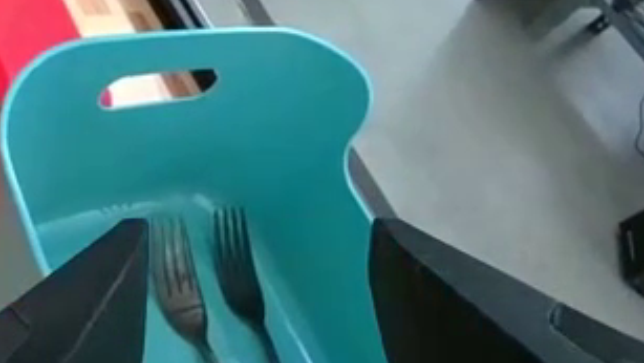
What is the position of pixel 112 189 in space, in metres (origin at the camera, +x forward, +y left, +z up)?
(0.328, 0.104, -0.004)

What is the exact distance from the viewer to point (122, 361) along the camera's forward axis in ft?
0.26

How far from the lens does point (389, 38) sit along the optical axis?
7.664ft

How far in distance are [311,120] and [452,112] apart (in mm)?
2013

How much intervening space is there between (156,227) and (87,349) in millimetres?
292

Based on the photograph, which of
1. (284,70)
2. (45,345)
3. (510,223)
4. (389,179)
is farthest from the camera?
(510,223)

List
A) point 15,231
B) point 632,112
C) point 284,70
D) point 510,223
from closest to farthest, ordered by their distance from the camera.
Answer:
point 15,231 < point 284,70 < point 510,223 < point 632,112

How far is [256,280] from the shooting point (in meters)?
0.37

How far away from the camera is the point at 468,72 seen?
8.223 feet

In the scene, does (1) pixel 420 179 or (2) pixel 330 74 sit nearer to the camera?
(2) pixel 330 74

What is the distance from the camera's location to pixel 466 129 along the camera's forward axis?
7.523 ft

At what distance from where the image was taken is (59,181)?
0.979 feet

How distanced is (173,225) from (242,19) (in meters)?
1.66

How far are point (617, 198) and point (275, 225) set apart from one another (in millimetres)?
2429

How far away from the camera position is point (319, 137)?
0.35m

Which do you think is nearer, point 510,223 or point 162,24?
point 162,24

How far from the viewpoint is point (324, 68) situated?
12.79 inches

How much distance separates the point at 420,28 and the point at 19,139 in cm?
236.2

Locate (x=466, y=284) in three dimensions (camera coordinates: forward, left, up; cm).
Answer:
(8.8, -1.7, -1.2)

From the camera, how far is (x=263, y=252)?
0.38 metres

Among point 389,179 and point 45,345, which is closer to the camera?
point 45,345

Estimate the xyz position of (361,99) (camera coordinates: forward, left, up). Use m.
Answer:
(0.330, -0.018, 0.039)

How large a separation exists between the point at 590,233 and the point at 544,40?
3.280 feet
